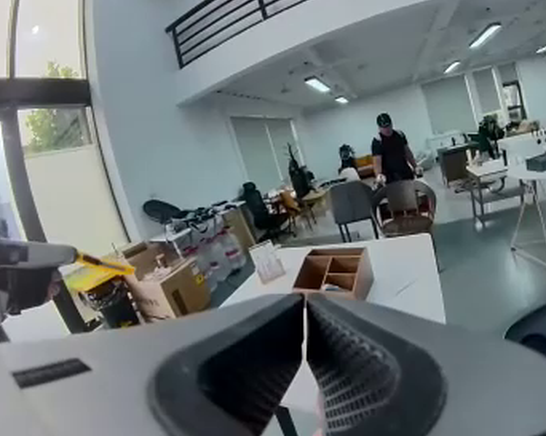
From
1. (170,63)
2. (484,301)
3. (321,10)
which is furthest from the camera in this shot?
(170,63)

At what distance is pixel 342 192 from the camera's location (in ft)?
6.741

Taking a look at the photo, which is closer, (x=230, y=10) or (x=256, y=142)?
(x=230, y=10)

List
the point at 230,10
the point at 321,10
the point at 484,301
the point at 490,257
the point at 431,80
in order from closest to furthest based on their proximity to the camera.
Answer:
the point at 484,301, the point at 490,257, the point at 321,10, the point at 230,10, the point at 431,80

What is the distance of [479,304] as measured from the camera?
121.3 centimetres

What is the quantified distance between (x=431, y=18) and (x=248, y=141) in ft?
13.380

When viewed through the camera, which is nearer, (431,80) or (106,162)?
(106,162)

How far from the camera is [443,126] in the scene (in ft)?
13.823

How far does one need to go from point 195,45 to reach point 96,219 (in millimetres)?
2731

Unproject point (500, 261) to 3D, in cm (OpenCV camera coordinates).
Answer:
(176.9, 41.8, 142.7)

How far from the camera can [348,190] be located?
2030mm

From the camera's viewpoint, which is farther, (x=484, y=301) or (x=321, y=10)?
(x=321, y=10)

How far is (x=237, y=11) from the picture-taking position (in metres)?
2.582

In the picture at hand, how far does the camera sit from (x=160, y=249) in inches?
102.41

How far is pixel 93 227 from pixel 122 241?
0.386m

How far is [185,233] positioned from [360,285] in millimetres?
2254

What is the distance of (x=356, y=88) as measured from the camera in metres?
4.734

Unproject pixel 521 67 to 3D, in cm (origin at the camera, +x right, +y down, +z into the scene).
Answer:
(503.9, -293.9, 275.3)

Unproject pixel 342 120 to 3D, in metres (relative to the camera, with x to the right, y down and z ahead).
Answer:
(1.672, -2.377, 5.399)

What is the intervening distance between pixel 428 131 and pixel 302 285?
544.8 centimetres

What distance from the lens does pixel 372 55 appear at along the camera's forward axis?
350.4 cm

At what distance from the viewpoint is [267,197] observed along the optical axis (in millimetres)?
5207

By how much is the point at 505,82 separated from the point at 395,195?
4.657m
